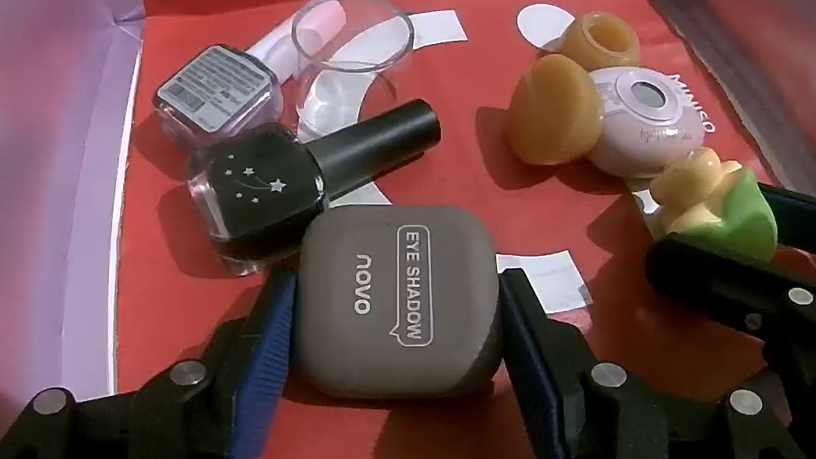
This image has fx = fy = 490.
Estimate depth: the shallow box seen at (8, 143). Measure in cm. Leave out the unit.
10.1
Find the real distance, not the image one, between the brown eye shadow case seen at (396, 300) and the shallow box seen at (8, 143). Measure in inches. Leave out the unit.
4.4
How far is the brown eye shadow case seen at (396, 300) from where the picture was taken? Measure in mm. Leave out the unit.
105
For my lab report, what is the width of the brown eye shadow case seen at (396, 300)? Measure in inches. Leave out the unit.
1.8
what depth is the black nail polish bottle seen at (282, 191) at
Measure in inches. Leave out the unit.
4.9
